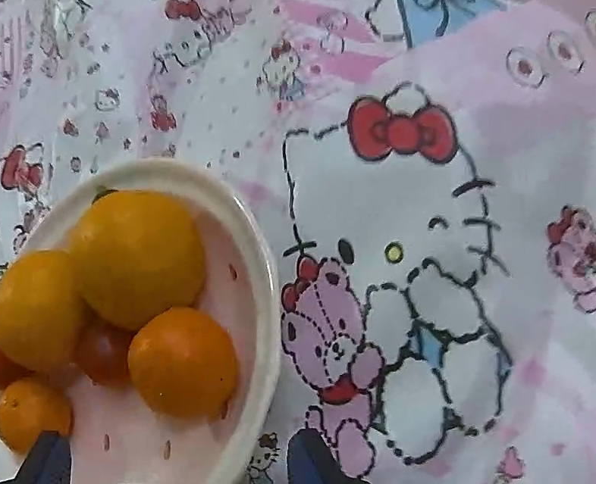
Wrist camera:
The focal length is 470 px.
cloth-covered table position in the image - (536, 348)
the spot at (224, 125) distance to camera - 22.7 cm
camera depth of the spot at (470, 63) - 17.1 cm
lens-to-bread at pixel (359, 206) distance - bread not found
